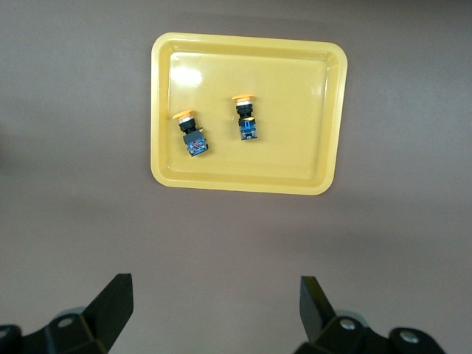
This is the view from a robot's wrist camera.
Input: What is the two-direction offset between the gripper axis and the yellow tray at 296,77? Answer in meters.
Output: Right: 0.119m, up: 0.198m.
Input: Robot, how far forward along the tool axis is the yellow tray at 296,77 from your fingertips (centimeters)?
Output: 37.2cm.
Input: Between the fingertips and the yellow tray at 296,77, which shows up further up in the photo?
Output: The yellow tray at 296,77.
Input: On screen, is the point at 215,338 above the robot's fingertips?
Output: No.
